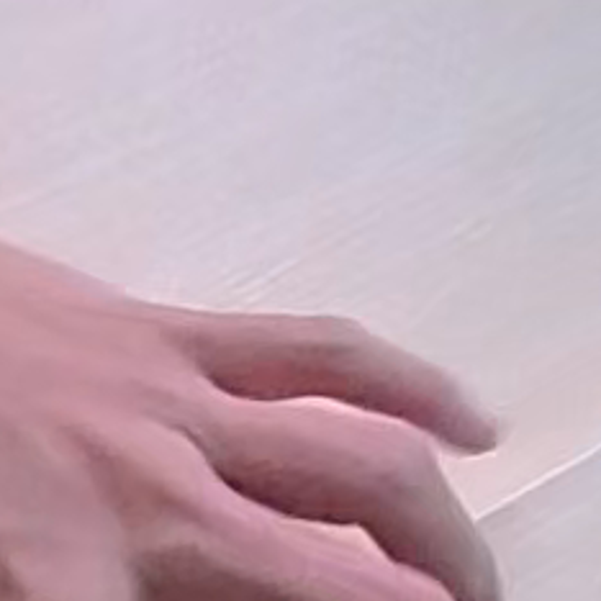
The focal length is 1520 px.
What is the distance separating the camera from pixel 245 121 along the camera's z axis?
1.303 ft

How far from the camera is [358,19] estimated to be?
0.40m

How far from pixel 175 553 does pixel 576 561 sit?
92mm

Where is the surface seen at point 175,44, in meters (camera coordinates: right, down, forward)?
(-0.034, -0.069, 0.419)

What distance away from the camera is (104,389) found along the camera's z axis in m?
0.27

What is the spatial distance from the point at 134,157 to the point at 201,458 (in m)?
0.15

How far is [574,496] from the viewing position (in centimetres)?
31.5

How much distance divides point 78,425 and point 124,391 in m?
0.01

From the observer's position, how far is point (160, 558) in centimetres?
26.0

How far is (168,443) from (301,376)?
0.112 feet

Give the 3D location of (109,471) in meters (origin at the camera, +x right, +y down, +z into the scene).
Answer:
(-0.032, 0.029, 0.265)

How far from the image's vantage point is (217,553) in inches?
10.23

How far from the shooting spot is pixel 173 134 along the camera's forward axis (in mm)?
403

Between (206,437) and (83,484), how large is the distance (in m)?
0.02

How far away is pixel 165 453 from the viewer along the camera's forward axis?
0.27 metres

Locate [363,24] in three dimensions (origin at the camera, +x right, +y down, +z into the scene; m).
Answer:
(0.017, -0.073, 0.403)

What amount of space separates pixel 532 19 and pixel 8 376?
0.19 meters

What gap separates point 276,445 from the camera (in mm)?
274
